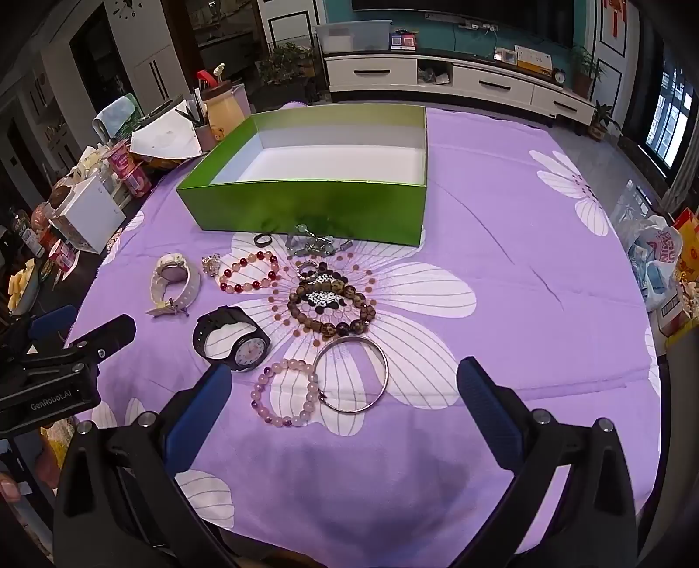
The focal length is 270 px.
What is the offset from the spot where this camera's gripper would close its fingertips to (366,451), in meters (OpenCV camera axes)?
(0.014, 0.084, 0.037)

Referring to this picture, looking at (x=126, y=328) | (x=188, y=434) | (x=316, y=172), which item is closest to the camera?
(x=188, y=434)

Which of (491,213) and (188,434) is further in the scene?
(491,213)

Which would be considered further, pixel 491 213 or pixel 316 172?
pixel 316 172

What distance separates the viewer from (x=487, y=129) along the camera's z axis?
1.331 feet

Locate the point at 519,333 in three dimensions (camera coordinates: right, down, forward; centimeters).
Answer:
(15.3, 4.3, 19.8)

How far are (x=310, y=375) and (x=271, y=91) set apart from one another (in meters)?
1.916

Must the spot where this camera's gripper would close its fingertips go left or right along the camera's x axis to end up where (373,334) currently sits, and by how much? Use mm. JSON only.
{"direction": "right", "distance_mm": 22}

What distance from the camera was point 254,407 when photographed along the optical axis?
19.2 cm

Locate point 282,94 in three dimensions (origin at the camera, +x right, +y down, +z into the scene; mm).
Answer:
(-424, -1280, 1452)

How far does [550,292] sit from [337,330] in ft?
0.703

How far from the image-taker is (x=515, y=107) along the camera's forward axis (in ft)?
4.295

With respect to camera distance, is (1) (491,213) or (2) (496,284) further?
(1) (491,213)

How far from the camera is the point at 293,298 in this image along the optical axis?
238 millimetres

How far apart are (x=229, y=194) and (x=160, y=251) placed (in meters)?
0.160

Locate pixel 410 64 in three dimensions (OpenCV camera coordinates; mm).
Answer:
(418, -1428, 1276)

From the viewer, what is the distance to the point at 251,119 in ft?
1.190

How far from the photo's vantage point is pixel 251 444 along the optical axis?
0.573 ft

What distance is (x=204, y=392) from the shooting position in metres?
0.081

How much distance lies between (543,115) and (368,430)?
2243 mm

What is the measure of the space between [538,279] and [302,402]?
0.251 meters

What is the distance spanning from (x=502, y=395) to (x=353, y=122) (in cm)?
39.4

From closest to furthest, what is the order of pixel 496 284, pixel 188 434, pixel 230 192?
pixel 188 434, pixel 496 284, pixel 230 192

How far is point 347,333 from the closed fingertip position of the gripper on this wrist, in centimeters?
9.0

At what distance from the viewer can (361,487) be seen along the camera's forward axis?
151 mm

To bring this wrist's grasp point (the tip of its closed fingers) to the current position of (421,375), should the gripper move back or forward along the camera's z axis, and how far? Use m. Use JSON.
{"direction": "forward", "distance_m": 0.064}

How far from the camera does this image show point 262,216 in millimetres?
272
